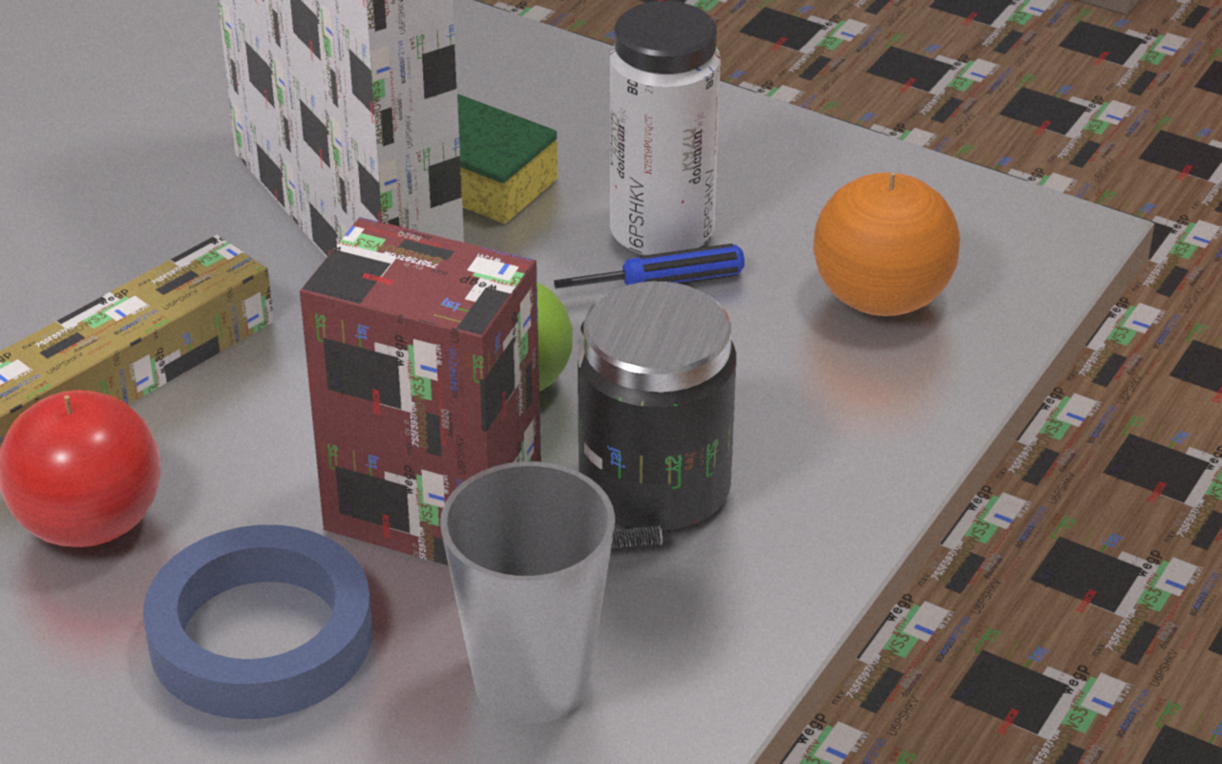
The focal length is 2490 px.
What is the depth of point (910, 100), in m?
3.020
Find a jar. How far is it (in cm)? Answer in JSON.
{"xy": [663, 127], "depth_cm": 138.2}
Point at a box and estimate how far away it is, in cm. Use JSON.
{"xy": [416, 378], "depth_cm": 117.7}
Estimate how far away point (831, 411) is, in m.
1.343
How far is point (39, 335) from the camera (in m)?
1.330
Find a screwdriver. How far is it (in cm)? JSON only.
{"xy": [671, 267], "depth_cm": 141.7}
